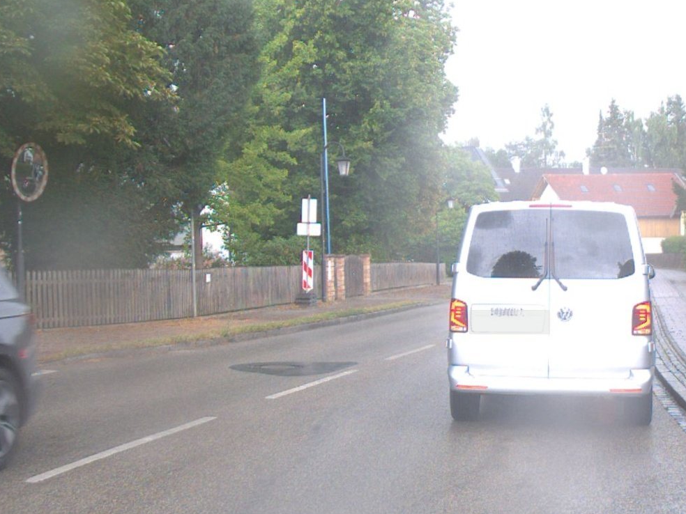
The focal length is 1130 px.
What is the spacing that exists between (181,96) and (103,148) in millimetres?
2250

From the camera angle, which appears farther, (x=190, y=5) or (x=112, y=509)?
(x=190, y=5)

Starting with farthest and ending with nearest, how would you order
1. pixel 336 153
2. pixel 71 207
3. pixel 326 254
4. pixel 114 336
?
pixel 336 153 > pixel 326 254 > pixel 71 207 > pixel 114 336

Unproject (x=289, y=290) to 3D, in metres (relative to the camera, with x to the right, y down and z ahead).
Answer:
(-1.45, 0.88, 31.22)

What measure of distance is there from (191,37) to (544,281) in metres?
13.2

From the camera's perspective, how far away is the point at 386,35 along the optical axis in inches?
1587

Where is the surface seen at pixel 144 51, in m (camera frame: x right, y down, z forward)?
(-3.24, -3.23, 18.95)

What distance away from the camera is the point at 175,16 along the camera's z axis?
21257 mm

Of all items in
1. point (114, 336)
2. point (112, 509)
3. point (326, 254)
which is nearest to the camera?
point (112, 509)

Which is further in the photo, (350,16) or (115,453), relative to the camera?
(350,16)

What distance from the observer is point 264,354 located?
1712 cm

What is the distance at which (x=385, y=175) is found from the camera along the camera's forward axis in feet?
131

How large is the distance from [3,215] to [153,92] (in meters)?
3.93

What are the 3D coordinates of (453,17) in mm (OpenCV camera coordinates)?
(5158, -10677, 52308)

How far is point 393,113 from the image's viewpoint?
131 ft

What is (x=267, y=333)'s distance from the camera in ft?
68.5

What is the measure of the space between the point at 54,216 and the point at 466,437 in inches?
536

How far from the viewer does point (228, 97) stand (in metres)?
22.3

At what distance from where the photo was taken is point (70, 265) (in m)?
22.2

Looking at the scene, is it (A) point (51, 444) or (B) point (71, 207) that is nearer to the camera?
(A) point (51, 444)

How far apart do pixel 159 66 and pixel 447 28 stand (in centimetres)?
3221

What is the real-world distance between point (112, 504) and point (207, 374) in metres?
7.21

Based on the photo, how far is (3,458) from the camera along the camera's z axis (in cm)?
838
